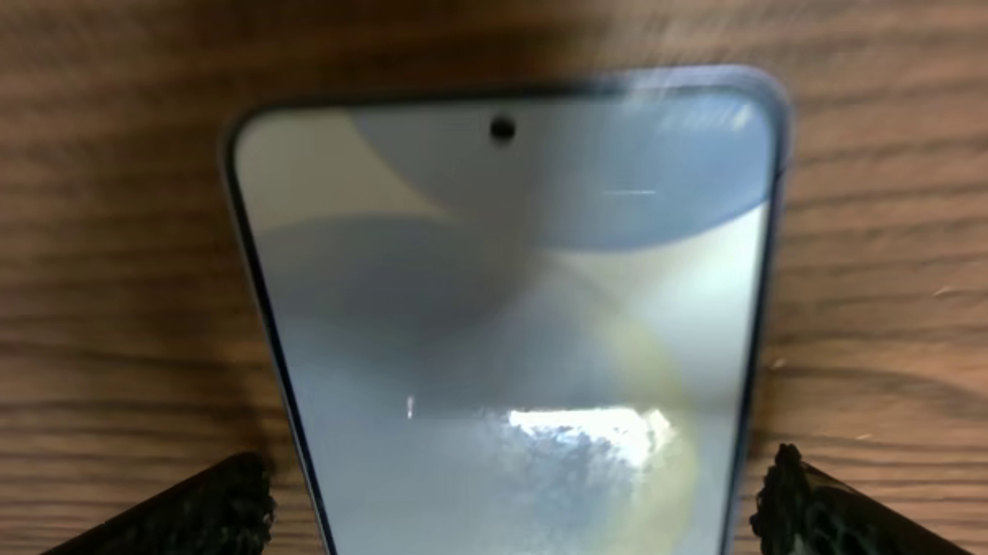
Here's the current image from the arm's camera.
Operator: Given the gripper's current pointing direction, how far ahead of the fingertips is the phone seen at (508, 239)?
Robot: Roughly 0.3 inches.
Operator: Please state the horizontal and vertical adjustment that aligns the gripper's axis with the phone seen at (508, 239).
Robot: Left 0.1 inches and up 1.7 inches.
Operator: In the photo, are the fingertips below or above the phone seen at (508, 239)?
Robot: Below.
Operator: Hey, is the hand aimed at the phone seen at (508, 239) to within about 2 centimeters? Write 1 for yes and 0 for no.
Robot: 0
